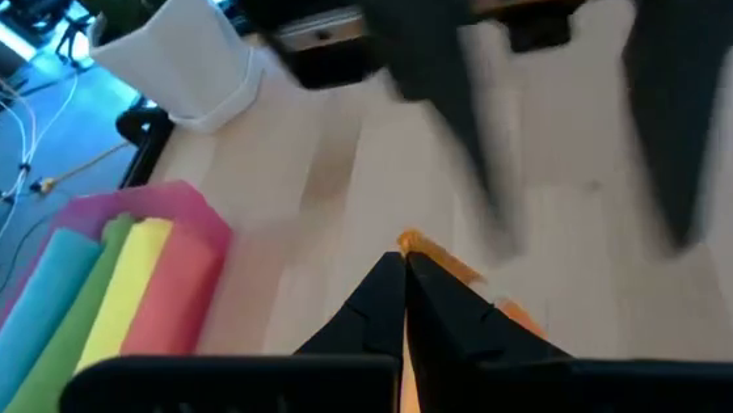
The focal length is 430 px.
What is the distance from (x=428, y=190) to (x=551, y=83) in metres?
0.13

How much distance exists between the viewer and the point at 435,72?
4.62 inches

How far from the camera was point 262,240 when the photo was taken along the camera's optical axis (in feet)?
1.23

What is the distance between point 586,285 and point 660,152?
162 millimetres

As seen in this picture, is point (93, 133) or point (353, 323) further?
point (93, 133)

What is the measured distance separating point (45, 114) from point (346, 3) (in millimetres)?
4092

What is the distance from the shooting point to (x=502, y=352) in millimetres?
60

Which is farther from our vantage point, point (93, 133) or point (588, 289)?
point (93, 133)

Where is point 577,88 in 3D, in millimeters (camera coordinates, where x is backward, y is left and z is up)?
(-316, -158, 88)

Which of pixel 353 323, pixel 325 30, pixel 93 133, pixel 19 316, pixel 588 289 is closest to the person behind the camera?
pixel 353 323

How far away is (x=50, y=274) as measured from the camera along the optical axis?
0.37m

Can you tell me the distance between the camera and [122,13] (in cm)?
40.9

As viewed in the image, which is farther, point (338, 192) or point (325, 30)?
point (338, 192)

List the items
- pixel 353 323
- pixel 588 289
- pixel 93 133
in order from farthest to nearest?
pixel 93 133 > pixel 588 289 > pixel 353 323

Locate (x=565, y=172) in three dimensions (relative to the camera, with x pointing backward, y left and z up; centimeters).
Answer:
(-28.5, -13.4, 2.3)

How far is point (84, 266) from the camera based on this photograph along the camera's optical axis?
0.38 metres

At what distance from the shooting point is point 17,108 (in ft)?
12.07

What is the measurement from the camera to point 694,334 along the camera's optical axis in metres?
0.21

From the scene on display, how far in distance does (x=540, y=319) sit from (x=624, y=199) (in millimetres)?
91

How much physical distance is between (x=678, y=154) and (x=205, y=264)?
0.35 m

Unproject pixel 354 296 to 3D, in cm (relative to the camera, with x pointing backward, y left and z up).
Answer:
(-7.9, 0.2, -1.7)

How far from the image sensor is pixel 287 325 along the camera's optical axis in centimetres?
31.8

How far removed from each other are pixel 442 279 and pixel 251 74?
469 millimetres
